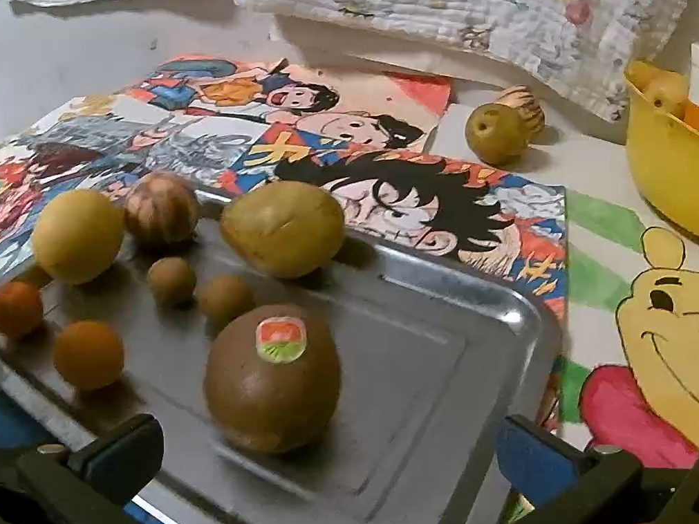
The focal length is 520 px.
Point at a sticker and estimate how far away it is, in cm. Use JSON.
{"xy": [279, 337], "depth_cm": 19.4}
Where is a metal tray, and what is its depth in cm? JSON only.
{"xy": [444, 350], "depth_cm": 26.0}
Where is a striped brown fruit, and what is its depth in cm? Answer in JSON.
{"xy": [160, 206], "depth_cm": 30.5}
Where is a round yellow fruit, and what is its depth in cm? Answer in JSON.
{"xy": [79, 228], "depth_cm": 27.2}
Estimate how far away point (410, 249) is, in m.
0.303
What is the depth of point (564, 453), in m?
0.095
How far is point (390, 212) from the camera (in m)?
0.358
